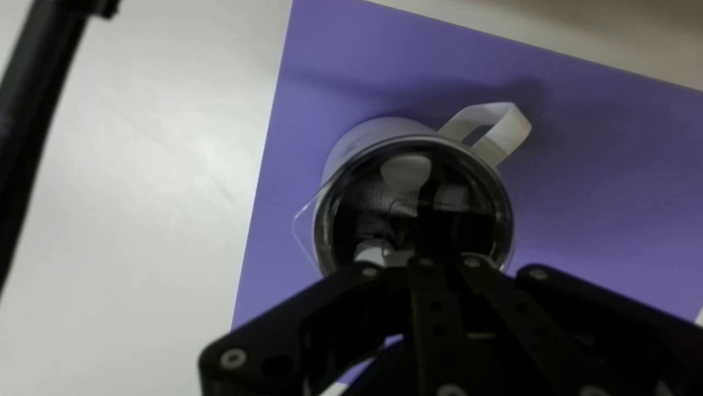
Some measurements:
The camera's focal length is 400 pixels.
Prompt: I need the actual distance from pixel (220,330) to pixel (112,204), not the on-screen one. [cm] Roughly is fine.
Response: Around 12 centimeters, point to point.

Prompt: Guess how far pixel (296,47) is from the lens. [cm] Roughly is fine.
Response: It's 25 centimeters away.

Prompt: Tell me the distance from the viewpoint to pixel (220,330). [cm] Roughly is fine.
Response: Roughly 30 centimeters from the viewpoint.

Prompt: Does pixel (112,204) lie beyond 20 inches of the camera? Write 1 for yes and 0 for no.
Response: 0

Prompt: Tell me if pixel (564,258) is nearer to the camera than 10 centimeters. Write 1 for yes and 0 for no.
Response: 0

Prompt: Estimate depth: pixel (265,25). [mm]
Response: Somewhere near 242 millimeters.

